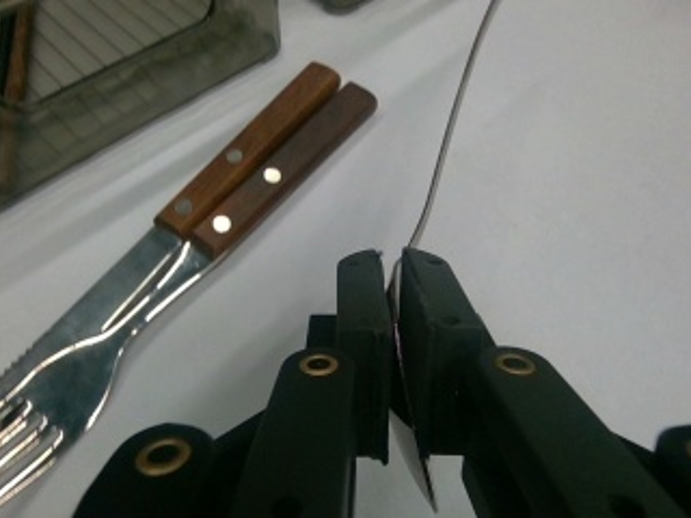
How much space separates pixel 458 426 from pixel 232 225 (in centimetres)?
10.7

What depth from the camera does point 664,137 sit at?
0.670 ft

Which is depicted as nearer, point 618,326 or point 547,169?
point 618,326

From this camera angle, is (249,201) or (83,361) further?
(249,201)

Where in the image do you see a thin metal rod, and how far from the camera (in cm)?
(448, 139), 19.9 cm

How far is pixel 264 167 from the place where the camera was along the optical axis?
172mm

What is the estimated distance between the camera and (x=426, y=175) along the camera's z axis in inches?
7.41

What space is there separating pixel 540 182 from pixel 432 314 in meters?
0.131

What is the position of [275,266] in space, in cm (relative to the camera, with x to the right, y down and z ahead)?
(-2.5, 0.3, 16.5)

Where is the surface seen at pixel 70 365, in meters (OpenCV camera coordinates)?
(-0.084, 0.032, 0.141)

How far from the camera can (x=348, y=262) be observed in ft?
0.369

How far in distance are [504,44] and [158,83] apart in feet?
0.542

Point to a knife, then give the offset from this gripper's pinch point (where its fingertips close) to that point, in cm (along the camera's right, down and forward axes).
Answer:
(245,180), offset (-4.7, -3.7, 6.1)

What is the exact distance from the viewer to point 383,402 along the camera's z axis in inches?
3.14

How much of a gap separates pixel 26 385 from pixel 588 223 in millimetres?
199

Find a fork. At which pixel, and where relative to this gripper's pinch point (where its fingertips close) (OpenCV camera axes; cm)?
(305, 147), offset (-2.5, -5.0, 6.6)

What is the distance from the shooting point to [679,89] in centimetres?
22.1

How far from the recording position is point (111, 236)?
169 mm

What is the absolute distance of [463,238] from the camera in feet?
0.570

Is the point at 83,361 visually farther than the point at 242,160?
No
